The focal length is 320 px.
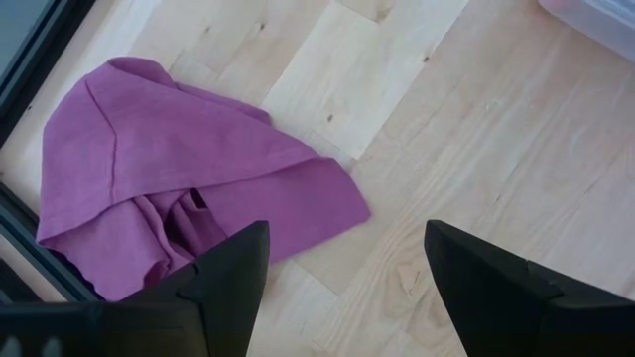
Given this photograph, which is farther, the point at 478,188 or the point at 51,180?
the point at 51,180

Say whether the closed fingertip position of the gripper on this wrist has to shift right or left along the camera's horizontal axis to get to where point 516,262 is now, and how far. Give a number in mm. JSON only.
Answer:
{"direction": "right", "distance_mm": 35}

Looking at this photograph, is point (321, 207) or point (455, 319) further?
point (321, 207)

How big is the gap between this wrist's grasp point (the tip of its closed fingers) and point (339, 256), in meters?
0.137

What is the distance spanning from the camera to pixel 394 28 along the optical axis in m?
0.249

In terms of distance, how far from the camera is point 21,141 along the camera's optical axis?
1.025 feet

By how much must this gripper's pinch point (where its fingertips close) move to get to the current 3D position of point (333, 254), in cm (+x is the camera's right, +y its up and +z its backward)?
(0.0, -3.6, -13.3)

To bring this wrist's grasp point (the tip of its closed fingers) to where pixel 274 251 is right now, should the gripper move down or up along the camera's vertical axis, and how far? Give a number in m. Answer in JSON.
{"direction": "down", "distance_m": 0.033}

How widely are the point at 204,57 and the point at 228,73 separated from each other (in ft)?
0.095

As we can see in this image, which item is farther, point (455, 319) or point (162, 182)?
point (162, 182)

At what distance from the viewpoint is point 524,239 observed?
217 mm

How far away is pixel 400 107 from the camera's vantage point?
0.795ft

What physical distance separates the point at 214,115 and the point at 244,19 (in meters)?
0.102

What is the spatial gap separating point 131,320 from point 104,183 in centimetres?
23.9

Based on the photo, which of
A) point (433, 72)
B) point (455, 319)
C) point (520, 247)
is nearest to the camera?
point (455, 319)

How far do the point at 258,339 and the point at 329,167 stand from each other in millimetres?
145

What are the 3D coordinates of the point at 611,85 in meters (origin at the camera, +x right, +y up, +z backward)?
(0.197, 0.065, -0.215)

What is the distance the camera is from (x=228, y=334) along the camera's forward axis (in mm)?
73

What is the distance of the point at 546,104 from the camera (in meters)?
0.222

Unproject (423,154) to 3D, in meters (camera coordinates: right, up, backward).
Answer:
(0.076, 0.020, -0.236)

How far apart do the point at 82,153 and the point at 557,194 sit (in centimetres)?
35.4

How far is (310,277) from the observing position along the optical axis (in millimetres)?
244

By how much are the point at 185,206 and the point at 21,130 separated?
21.7 cm

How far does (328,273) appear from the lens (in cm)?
24.2

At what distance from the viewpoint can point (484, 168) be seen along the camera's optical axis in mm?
227

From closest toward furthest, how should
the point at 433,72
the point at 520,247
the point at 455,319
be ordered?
the point at 455,319 < the point at 520,247 < the point at 433,72

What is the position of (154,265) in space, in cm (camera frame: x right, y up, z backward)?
(-10.9, -5.5, -21.0)
